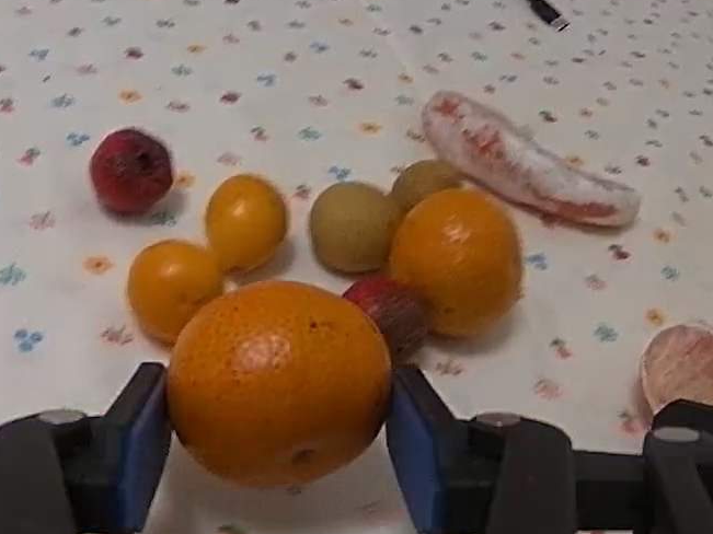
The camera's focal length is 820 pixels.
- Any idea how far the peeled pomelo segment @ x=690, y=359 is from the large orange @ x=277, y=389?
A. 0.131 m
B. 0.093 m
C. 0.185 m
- A
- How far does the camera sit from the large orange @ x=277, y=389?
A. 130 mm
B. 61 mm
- A
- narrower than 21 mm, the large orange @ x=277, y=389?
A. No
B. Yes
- A
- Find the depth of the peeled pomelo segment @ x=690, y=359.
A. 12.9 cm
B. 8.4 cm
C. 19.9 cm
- C
